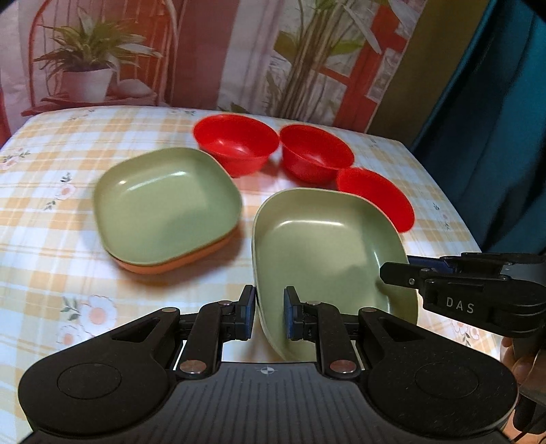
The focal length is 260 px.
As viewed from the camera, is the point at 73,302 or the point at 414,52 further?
the point at 414,52

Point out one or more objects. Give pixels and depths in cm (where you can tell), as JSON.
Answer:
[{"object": "table", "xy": [51, 239], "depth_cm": 20.8}, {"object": "printed curtain", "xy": [239, 51], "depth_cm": 44.5}, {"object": "green plate", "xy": [321, 249], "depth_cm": 21.3}, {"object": "orange plate", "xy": [177, 263], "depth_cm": 20.8}, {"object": "dark blue curtain", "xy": [495, 137]}]

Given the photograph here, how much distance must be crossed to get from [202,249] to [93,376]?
168mm

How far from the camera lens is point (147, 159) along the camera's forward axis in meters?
0.271

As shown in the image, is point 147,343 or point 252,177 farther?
point 252,177

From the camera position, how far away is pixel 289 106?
563 mm

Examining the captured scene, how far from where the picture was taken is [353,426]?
39 mm

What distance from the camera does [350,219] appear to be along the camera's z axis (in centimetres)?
23.2

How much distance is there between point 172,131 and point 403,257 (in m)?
0.379

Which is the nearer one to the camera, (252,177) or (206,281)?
(206,281)

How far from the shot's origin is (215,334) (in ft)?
0.255

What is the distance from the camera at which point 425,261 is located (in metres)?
0.192

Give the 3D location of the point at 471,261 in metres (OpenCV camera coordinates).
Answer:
(0.172, 0.025, 0.164)

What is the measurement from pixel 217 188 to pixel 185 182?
44 mm

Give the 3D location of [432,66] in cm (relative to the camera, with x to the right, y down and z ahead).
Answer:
(48.0, -47.8, 50.7)

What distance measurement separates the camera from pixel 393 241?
21.2 cm

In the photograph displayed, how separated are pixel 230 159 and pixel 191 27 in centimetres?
36.2

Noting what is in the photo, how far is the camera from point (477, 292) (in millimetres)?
104
